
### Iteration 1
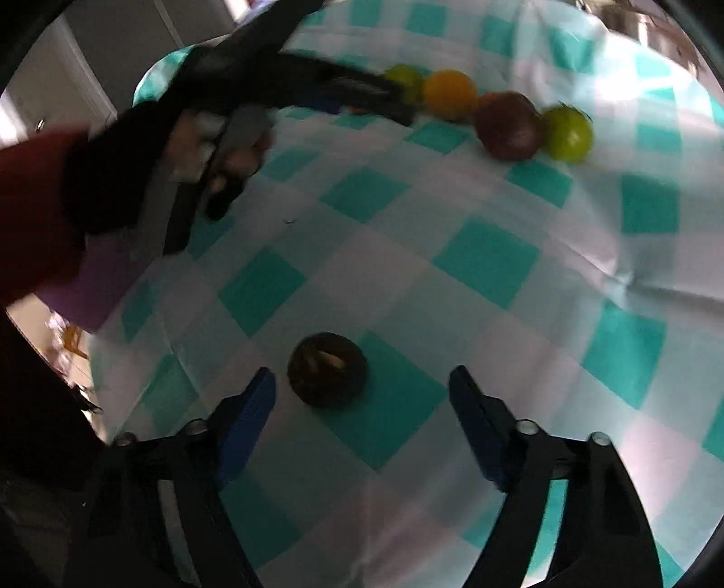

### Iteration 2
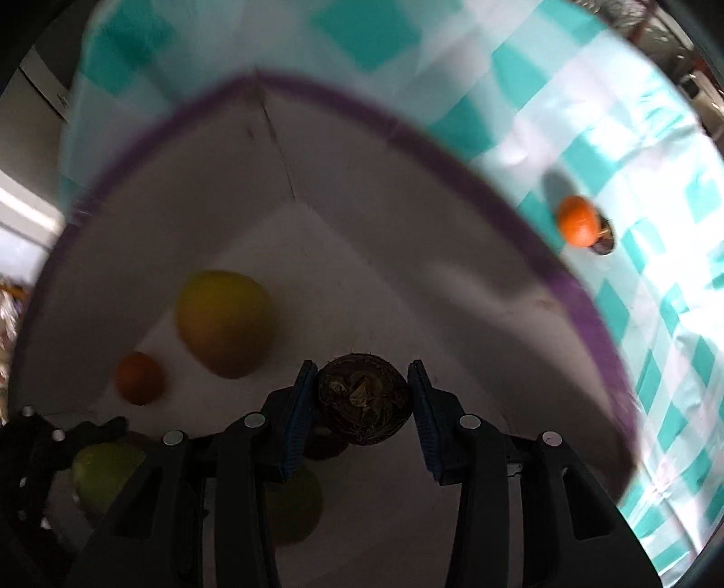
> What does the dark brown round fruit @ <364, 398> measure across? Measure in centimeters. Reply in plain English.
Probably around 3.5 cm.
